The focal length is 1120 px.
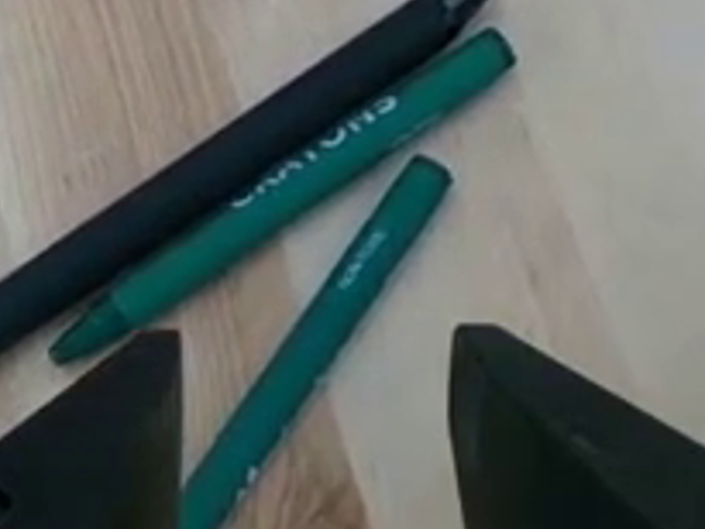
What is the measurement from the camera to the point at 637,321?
0.579ft

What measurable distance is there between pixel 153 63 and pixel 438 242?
0.191ft

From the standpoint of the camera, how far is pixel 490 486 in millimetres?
96

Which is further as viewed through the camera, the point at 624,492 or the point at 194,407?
the point at 194,407

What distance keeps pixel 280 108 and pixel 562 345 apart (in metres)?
0.057

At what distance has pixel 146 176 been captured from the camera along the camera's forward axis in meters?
0.185

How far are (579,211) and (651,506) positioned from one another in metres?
0.112

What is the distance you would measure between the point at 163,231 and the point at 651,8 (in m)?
0.090

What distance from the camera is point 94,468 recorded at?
7.4 cm

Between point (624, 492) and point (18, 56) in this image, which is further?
point (18, 56)

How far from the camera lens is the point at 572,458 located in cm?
8.0

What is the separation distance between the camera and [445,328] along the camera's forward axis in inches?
6.97

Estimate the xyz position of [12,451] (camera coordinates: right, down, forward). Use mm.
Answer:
(-24, 13, 76)

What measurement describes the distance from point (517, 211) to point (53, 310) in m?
0.076

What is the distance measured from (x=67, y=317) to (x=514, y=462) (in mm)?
105

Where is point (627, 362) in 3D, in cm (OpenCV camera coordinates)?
(4.1, 1.4, 17.5)

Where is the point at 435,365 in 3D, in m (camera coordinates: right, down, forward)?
(0.012, 0.015, 0.175)

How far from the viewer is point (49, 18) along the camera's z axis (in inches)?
7.61

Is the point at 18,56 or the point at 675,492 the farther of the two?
the point at 18,56

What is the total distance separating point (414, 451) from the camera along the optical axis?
0.564ft

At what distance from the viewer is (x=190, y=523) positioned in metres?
0.167
